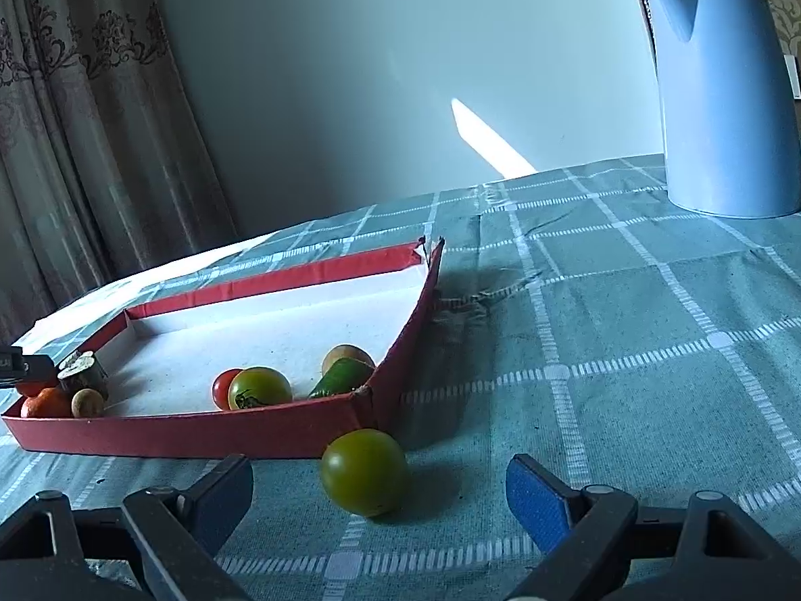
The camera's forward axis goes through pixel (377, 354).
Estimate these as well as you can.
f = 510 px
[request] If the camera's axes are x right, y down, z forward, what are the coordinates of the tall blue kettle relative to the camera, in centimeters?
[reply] 29.9, -16.3, 33.0
